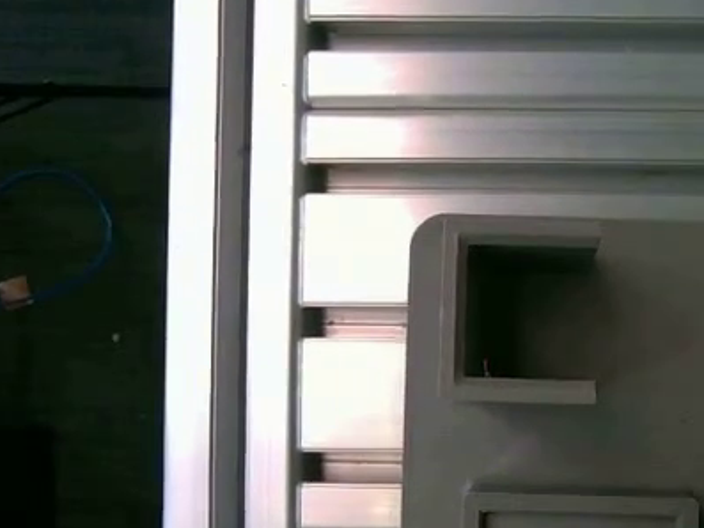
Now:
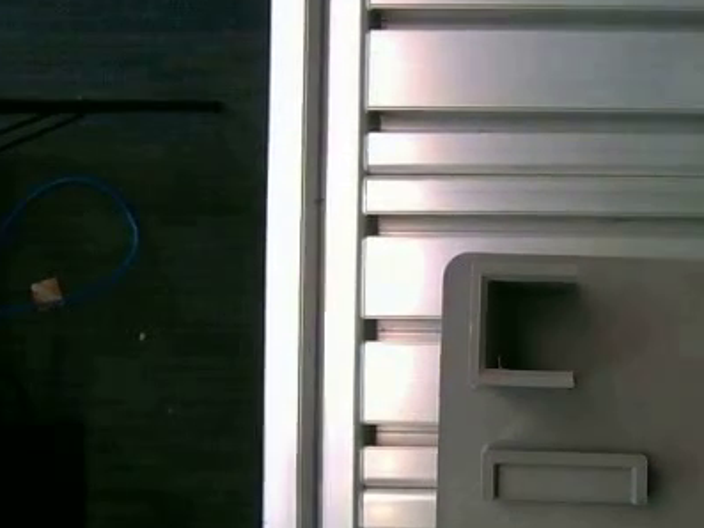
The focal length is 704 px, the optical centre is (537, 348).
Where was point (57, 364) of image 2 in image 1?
[25, 366]
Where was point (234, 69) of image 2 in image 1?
hidden
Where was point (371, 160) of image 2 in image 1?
[312, 89]
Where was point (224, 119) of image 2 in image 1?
hidden
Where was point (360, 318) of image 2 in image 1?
[298, 305]
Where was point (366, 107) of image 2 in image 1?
[305, 16]
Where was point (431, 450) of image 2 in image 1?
[394, 490]
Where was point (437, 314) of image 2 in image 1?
[402, 300]
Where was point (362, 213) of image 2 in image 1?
[300, 161]
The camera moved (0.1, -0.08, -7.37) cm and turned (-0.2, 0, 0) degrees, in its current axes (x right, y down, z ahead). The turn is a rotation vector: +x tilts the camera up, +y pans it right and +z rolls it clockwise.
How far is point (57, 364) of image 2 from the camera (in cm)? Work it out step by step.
In image 1: (25, 366)
Lens distortion: too large to triangulate
Depth by eye ≈ 114.0 cm
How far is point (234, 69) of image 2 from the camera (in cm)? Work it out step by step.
In image 1: hidden, so can't triangulate
Depth by eye ≈ 114.5 cm
